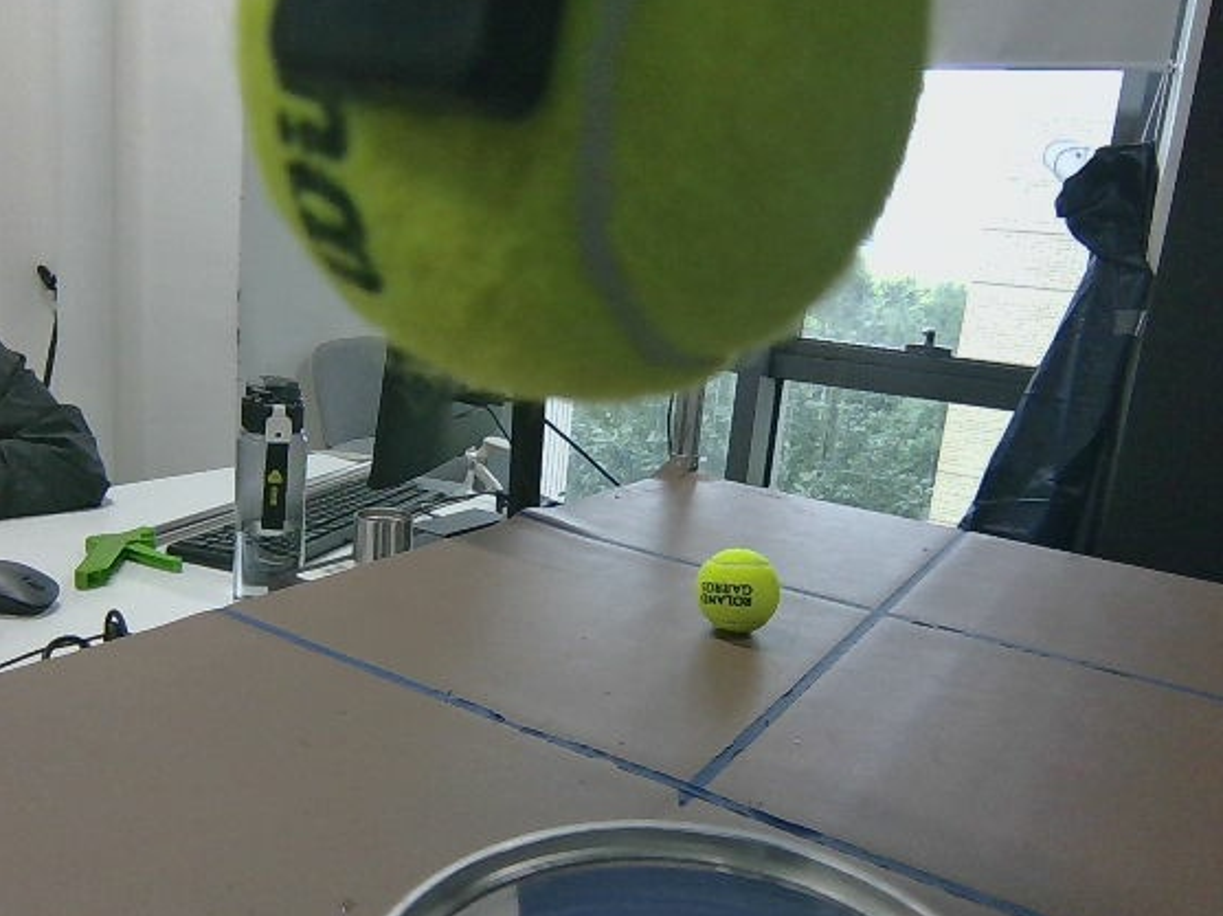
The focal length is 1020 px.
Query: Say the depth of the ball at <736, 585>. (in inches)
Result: 31.5
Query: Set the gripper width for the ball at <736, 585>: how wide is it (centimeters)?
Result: 6.4
